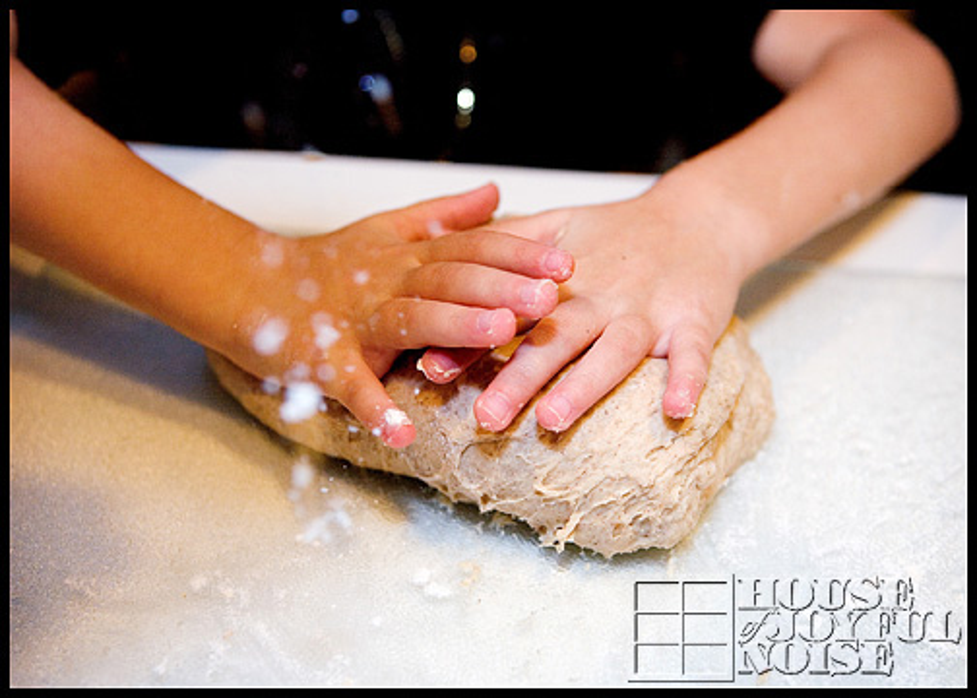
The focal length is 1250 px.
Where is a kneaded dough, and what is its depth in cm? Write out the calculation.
Position in the image: (563, 470)
Opposite edges: (225, 388), (753, 454)
Apparent size = √((753 - 225)² + (454 - 388)²) = 532 px
Actual size ≈ 21.0 cm
Depth = focal length × actual size / apparent size = 1250 × 21.0 / 532 = 49.3 cm
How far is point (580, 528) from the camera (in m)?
0.491
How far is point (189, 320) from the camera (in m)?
0.535
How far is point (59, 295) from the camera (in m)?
0.617
